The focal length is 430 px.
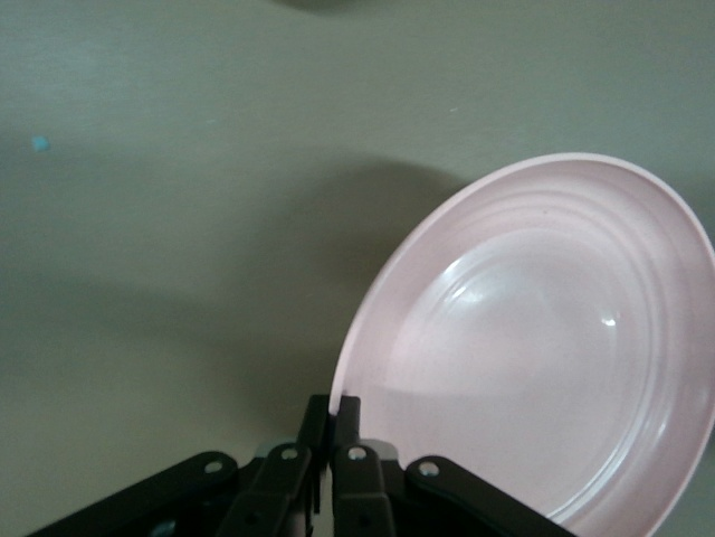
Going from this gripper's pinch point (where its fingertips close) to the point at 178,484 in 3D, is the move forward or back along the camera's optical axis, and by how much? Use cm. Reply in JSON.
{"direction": "back", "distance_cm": 6.2}

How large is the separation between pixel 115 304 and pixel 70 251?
4.0cm

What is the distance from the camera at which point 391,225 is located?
0.272 metres

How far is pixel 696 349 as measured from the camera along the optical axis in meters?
0.212

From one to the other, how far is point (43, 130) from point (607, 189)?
290 millimetres

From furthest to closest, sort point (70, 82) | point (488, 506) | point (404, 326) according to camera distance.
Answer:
point (70, 82), point (404, 326), point (488, 506)

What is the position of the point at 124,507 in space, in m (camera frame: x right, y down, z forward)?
(-0.052, 0.052, 0.095)

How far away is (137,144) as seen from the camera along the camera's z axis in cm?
24.5

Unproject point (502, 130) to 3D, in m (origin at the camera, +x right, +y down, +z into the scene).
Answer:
(0.087, -0.088, 0.267)

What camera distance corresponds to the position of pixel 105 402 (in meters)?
0.274

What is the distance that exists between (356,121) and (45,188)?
183 mm

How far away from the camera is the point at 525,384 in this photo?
0.210 meters

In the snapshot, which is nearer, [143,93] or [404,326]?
[404,326]

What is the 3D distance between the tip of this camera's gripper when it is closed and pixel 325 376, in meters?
0.125

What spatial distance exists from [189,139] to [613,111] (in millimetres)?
262

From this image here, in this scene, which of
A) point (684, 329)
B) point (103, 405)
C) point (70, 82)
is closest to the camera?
point (684, 329)

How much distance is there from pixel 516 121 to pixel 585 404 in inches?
6.64

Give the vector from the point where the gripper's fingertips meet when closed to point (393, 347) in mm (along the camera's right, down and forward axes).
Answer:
(24, -31, 20)

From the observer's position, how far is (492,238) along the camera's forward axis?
18.8cm

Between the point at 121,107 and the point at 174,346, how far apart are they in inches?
5.63

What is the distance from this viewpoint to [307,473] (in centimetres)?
11.3

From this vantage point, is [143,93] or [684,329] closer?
[684,329]

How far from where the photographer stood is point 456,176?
0.886 ft

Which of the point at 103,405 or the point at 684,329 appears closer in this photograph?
the point at 684,329

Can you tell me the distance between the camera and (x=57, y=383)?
269 millimetres

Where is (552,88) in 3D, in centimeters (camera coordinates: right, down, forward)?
(11.8, -11.4, 26.5)

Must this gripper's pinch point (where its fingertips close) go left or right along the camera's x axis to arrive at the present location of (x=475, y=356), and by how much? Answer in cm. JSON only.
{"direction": "right", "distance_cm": 6.3}
